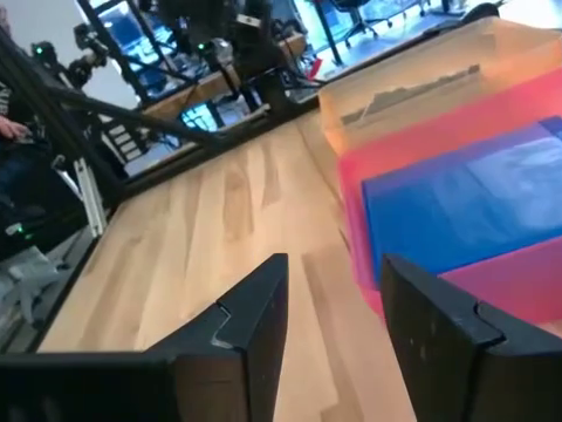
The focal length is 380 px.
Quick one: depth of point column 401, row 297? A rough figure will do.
3 inches
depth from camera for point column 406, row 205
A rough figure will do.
12 inches
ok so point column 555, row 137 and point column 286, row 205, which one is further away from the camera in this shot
point column 286, row 205
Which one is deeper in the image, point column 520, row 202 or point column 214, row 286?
point column 214, row 286
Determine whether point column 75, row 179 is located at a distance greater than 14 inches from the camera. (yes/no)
yes
